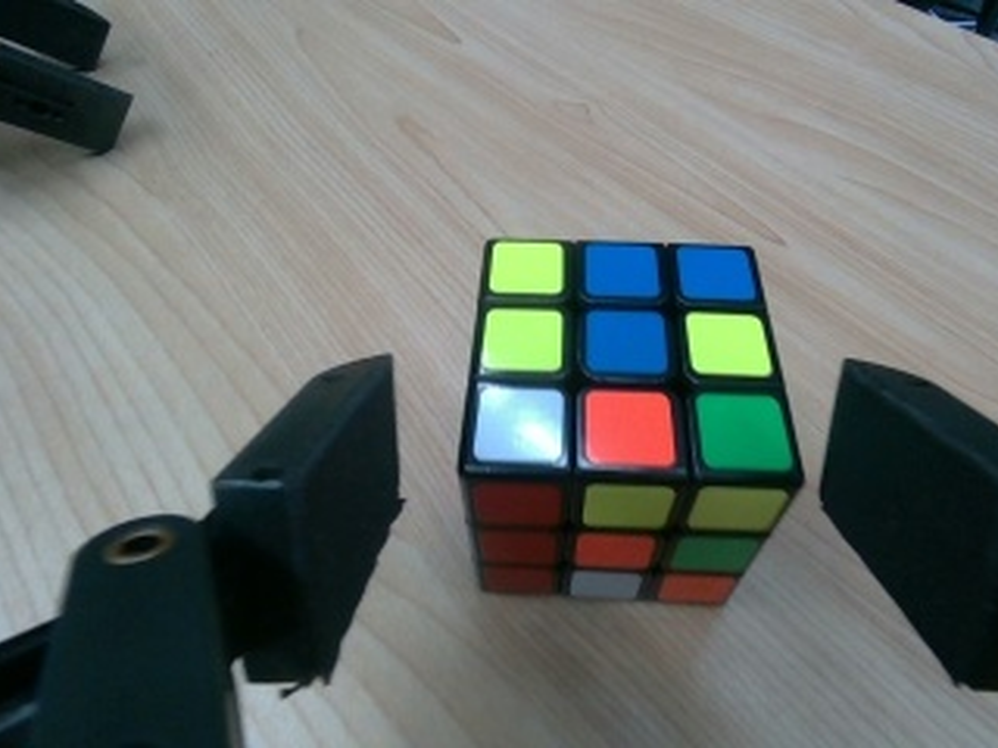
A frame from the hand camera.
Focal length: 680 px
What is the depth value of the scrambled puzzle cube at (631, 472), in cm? 10.7
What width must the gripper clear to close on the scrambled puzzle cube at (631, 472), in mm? 54
